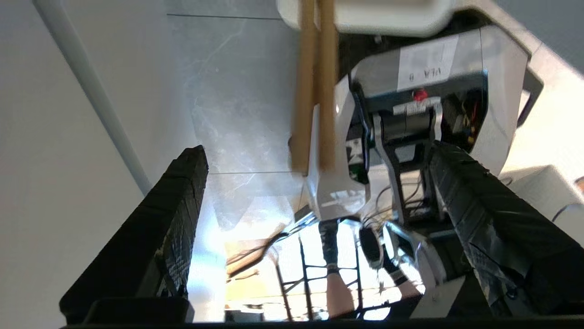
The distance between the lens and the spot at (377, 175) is 33.9 inches.
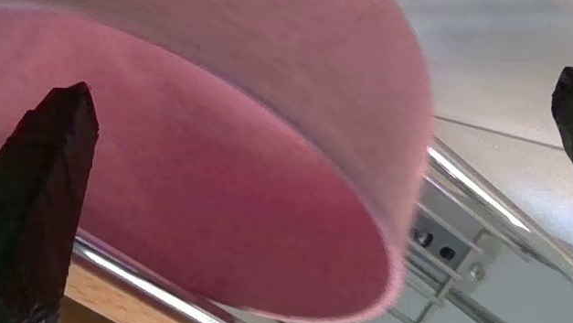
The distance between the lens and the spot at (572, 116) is 4.6 inches.
